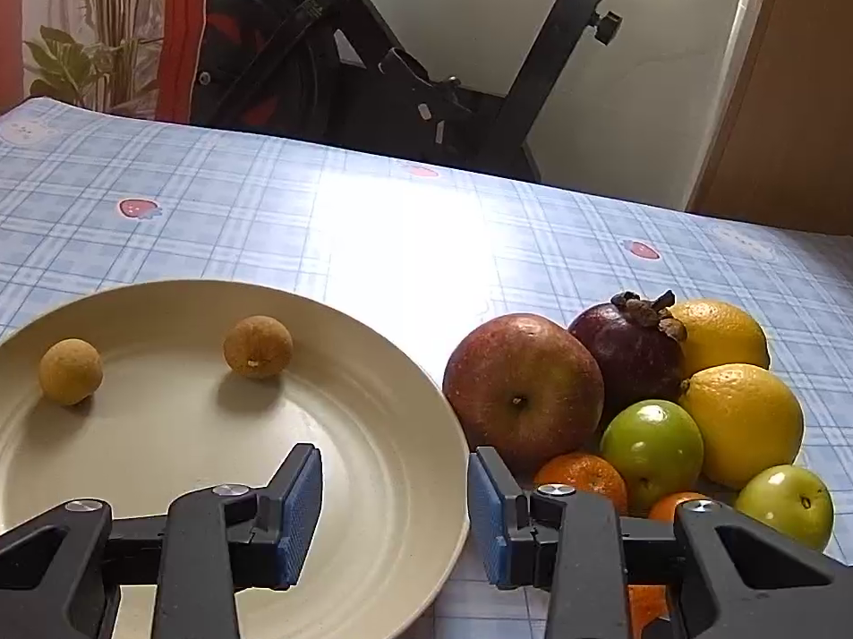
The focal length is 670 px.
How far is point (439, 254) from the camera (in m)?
0.414
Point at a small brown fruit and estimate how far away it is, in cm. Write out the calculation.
Location: (258, 347)
Opposite edges: (223, 347), (293, 347)
Apparent size = 293 - 223 = 70 px
Physical size ≈ 2.9 cm
Distance from the camera = focal length · physical size / apparent size = 670 · 2.9 / 70 = 27.8 cm
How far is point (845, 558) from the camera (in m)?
0.248
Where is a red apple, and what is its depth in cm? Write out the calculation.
Location: (521, 384)
Opposite edges: (489, 321), (560, 454)
Apparent size = √((560 - 489)² + (454 - 321)²) = 151 px
Physical size ≈ 5.9 cm
Distance from the camera = focal length · physical size / apparent size = 670 · 5.9 / 151 = 26.2 cm
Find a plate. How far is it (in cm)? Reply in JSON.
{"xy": [168, 424], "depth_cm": 25.6}
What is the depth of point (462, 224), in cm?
45.2
